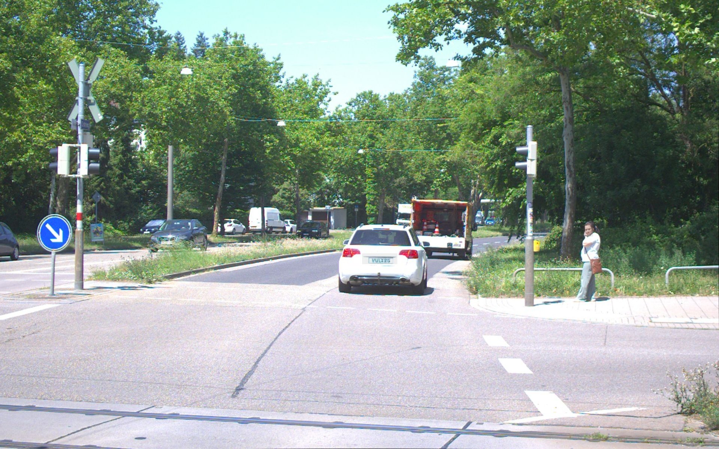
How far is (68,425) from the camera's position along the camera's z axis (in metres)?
9.26

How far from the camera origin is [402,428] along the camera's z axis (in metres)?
9.46

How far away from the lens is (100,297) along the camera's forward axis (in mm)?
22260

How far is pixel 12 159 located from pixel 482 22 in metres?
36.3

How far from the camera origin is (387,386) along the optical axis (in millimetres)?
11584

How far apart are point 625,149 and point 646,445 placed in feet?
109

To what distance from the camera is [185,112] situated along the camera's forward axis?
6622 centimetres

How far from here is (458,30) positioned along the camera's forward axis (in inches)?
1495

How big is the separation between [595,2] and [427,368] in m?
15.3

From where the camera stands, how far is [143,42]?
233 ft

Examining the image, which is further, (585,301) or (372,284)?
(372,284)

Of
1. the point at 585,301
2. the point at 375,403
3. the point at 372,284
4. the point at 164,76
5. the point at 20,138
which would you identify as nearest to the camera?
the point at 375,403

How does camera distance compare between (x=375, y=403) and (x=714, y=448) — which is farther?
(x=375, y=403)

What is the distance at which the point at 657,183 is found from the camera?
4092cm

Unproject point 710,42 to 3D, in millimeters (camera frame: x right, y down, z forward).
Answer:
(7427, -3713, 26965)

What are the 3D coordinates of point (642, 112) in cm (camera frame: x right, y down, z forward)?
(940, -352, 4221)

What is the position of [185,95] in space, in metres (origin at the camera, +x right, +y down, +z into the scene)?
(-8.81, -6.34, 66.10)

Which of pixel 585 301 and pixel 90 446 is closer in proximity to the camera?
pixel 90 446

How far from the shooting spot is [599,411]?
1025 cm

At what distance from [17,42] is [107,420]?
159ft

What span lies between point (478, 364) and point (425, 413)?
3595 millimetres

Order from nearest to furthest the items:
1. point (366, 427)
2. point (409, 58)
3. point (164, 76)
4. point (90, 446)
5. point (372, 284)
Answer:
point (90, 446)
point (366, 427)
point (372, 284)
point (409, 58)
point (164, 76)

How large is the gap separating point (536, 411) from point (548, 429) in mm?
847
